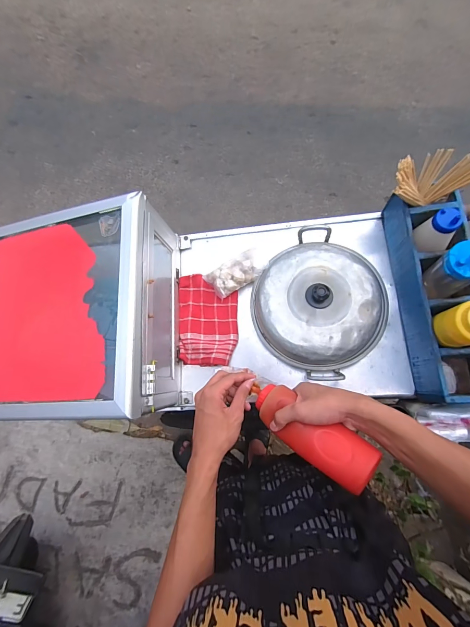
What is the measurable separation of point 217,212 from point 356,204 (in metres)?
0.78

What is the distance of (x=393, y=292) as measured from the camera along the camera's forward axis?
0.62 meters

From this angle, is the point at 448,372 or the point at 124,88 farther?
the point at 124,88

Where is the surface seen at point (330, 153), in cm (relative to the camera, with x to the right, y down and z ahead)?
(56.0, -93.5, 174.0)

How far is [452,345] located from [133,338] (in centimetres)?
51.9

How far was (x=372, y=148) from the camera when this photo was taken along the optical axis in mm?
1715

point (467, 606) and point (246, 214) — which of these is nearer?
point (467, 606)

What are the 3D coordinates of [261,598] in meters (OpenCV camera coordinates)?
(0.026, 0.277, 0.289)

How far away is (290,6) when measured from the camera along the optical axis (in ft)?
6.30

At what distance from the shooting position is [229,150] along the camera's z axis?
1.71 metres

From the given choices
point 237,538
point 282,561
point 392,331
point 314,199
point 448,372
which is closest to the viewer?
point 282,561

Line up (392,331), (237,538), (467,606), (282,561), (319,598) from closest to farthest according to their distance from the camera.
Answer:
1. (319,598)
2. (282,561)
3. (237,538)
4. (392,331)
5. (467,606)

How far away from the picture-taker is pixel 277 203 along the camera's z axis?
1.64 m

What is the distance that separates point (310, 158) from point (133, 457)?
1839 millimetres

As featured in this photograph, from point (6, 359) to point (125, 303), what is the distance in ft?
0.98

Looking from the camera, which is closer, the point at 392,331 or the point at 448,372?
the point at 448,372

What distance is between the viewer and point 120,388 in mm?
466

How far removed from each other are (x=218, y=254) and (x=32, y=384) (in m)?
0.49

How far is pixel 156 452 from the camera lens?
53.87 inches

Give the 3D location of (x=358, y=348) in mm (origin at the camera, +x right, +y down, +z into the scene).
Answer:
(241, 69, 579)

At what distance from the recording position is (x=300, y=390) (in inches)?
18.47

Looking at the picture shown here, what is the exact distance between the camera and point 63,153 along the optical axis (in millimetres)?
1671

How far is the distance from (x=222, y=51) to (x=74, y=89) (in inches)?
36.02
